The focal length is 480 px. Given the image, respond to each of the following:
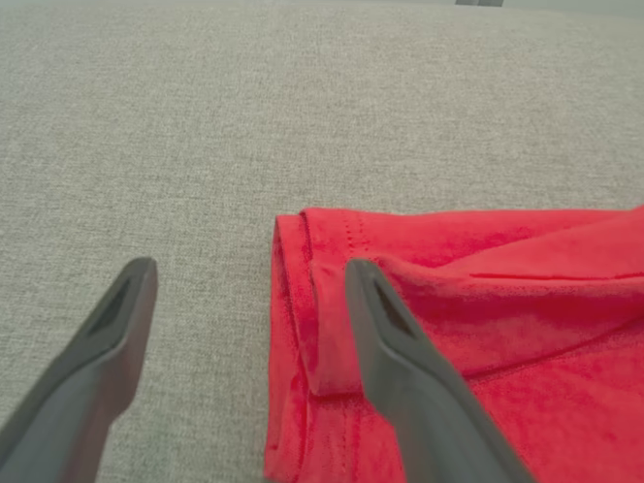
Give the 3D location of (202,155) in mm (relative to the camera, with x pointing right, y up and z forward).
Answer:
(-56, 41, 217)

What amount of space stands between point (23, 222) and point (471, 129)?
8.35 inches

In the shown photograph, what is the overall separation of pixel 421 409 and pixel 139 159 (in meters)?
0.181

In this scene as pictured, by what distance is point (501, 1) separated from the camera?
2.329ft

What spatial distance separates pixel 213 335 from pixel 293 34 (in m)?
0.241

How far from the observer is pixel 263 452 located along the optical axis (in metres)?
0.136

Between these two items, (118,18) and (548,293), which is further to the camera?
(118,18)

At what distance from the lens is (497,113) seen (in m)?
0.258

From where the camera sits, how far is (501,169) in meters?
0.226

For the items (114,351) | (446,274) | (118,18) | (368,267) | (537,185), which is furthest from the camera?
(118,18)

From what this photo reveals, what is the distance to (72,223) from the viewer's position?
0.181m

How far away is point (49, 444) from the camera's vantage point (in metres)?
0.060

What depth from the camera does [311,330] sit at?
0.139 meters

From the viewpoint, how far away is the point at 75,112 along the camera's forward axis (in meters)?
0.237

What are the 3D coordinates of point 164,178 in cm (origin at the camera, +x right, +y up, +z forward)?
(-7.0, 2.8, 20.3)

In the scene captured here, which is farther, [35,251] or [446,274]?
[35,251]

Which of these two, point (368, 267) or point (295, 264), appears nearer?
point (368, 267)

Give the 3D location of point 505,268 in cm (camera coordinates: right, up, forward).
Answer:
(5.1, -0.7, 14.4)

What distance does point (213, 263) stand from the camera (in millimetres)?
175

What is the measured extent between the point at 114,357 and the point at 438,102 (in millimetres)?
231

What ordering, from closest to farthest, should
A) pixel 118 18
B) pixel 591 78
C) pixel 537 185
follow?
pixel 537 185 < pixel 591 78 < pixel 118 18

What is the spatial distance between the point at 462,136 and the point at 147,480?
20.2 cm

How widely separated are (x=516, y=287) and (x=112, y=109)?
0.211 metres
